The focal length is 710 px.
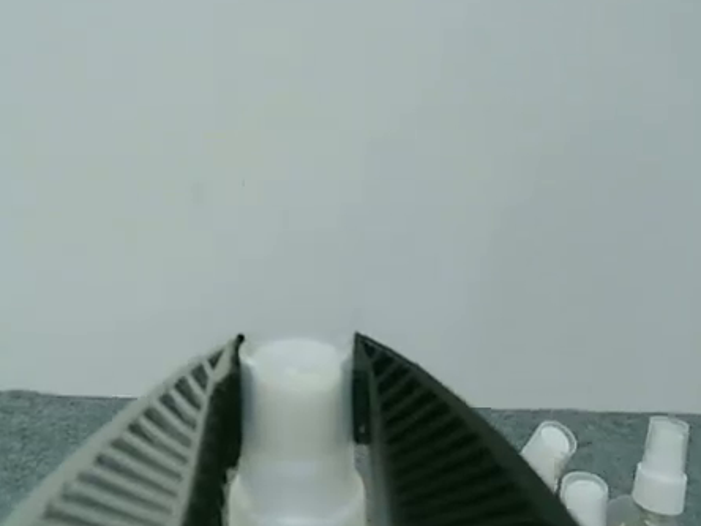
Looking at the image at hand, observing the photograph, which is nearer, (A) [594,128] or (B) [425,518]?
(B) [425,518]

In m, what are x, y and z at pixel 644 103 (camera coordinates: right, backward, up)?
(0.203, -0.493, 0.110)

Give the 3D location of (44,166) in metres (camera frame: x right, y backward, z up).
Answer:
(-0.206, -0.476, 0.065)

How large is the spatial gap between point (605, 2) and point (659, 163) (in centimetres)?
12.7

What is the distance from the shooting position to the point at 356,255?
537 millimetres

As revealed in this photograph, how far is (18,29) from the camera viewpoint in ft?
1.407

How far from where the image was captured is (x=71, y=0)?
1.390ft

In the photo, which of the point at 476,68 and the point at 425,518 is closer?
the point at 425,518

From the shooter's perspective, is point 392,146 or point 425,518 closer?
point 425,518

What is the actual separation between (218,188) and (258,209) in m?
0.032

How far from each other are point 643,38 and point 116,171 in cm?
36.3

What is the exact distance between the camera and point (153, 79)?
0.450 m

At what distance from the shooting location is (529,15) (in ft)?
1.497

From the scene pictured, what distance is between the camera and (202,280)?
0.537 metres

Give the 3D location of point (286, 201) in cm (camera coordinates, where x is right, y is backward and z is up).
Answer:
(-4.6, -50.4, 4.4)

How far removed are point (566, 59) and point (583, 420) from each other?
28.7 centimetres

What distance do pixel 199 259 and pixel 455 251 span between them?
19.2 cm

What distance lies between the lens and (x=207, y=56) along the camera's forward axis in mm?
448

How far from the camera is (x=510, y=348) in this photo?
0.581 m

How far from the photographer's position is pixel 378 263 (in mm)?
541

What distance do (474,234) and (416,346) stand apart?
108 mm
